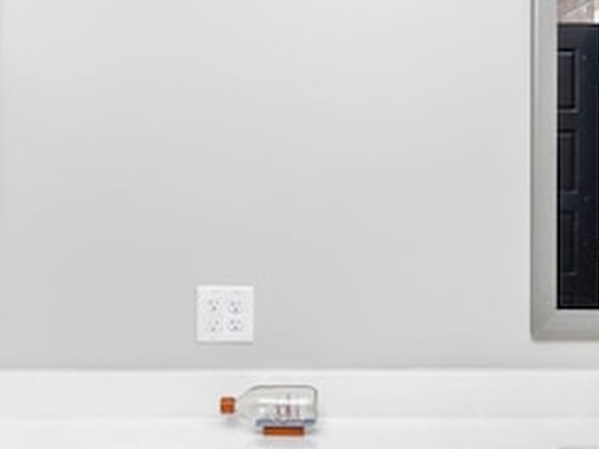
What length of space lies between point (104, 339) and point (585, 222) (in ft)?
3.45

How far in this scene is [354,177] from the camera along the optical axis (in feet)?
5.96

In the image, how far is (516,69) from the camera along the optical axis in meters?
1.80

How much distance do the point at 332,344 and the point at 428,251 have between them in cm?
29

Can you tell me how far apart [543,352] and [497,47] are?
2.15 ft

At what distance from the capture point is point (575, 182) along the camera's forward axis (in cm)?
181

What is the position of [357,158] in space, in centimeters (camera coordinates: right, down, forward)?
(12, -14, 181)

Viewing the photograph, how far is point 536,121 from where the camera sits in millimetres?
1797

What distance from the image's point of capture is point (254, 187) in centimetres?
182

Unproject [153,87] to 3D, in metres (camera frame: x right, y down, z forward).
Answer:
(-0.31, -0.29, 1.80)

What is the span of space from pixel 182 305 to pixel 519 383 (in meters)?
0.73

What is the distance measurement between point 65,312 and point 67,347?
74mm

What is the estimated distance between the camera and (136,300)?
1827mm

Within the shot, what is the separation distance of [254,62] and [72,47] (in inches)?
15.2

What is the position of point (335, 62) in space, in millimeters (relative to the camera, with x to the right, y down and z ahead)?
(76, -345, 1801)

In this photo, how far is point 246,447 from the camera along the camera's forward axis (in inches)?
65.6

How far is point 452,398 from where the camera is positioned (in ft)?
5.91

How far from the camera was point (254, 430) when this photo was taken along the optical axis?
1.74 m
